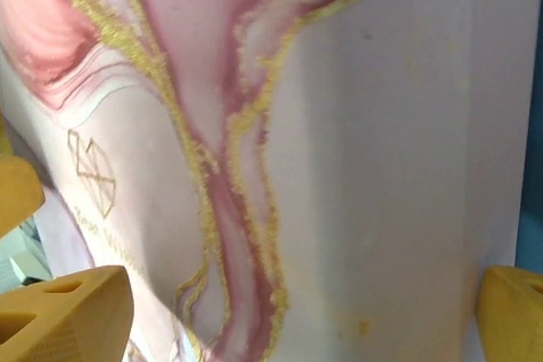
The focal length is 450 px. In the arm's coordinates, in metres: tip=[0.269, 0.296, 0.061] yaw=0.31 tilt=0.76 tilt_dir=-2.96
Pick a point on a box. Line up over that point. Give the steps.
Box: at (316, 58)
Going straight down, the gripper lands at: (304, 286)
Error right in the image ≈ 0.018 m
Error up in the image ≈ 0.054 m
Image right, in the arm's axes = (cos(yaw), sin(yaw)) = (cos(0.31), sin(0.31)) = (0.952, 0.305)
Image up, in the arm's axes = (-sin(yaw), cos(yaw)) = (-0.305, 0.952)
Move = error right × image right + error up × image up = 0.018 × (0.952, 0.305) + 0.054 × (-0.305, 0.952) = (0.001, 0.057) m
New position = tip + move = (0.269, 0.296) + (0.001, 0.057) = (0.270, 0.353) m
Length of the move = √(0.001² + 0.057²) = 0.057 m
Lined up already (within 0.02 m)? 0.057 ≥ 0.02, so no
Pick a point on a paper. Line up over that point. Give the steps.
Paper: at (396, 126)
Going straight down, the gripper lands at: (304, 286)
Error right in the image ≈ 0.024 m
Error up in the image ≈ 0.044 m
Image right, in the arm's axes = (cos(yaw), sin(yaw)) = (cos(0.31), sin(0.31)) = (0.952, 0.305)
Image up, in the arm's axes = (-sin(yaw), cos(yaw)) = (-0.305, 0.952)
Move = error right × image right + error up × image up = 0.024 × (0.952, 0.305) + 0.044 × (-0.305, 0.952) = (0.009, 0.049) m
New position = tip + move = (0.269, 0.296) + (0.009, 0.049) = (0.278, 0.345) m
Length of the move = √(0.009² + 0.049²) = 0.050 m
Lined up already (within 0.02 m)? 0.050 ≥ 0.02, so no
